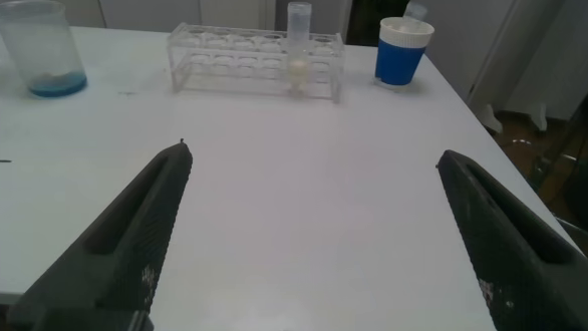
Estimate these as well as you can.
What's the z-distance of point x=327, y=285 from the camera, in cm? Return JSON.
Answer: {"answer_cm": 24.7}
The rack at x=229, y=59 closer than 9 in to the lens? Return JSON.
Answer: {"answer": false}
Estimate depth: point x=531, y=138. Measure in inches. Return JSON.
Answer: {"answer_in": 67.9}
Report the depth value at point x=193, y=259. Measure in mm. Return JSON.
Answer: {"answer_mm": 256}
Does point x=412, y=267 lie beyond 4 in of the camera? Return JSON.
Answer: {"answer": true}
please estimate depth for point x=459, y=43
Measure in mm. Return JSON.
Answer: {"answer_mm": 1479}
